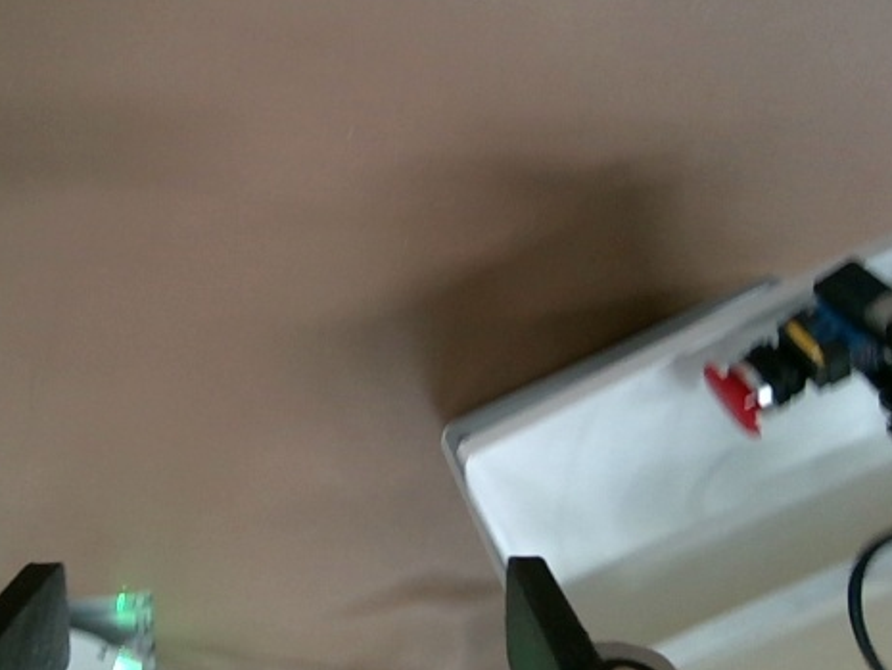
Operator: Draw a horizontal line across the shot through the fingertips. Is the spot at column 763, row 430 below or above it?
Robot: In the shot, the spot at column 763, row 430 is above the fingertips.
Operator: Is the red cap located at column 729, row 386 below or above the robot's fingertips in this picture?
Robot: In the picture, the red cap located at column 729, row 386 is above the robot's fingertips.
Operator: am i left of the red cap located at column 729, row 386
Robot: yes
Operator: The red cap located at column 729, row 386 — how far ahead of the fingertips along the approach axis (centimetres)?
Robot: That'd be 19.9 centimetres.
